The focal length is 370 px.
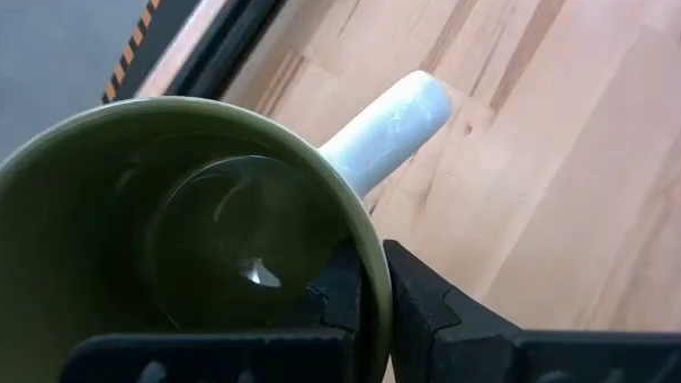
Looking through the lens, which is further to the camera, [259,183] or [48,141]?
[259,183]

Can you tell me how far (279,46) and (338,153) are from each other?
0.437 feet

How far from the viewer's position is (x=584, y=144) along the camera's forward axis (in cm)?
20.2

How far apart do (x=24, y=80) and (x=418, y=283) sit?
1420 millimetres

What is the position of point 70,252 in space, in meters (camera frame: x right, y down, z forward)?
(-0.080, 0.018, 0.106)

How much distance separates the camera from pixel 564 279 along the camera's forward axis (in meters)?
0.195

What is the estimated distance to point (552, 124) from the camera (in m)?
0.204

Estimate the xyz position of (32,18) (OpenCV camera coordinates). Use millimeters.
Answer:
(-918, -515, 1078)

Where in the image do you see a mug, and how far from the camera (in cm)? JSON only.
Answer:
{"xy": [203, 237], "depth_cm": 13.2}

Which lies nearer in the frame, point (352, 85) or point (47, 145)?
point (47, 145)

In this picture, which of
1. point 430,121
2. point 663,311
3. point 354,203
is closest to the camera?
point 354,203

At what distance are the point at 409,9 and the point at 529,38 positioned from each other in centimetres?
7.1

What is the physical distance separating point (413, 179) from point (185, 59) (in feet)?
0.462

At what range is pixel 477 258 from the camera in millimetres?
198

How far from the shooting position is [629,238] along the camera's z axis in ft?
0.645

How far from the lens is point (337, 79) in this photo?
20.9 cm

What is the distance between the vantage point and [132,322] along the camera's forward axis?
0.122m

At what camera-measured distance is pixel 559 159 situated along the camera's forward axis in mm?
202

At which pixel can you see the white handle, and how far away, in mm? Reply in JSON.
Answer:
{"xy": [385, 122], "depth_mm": 108}
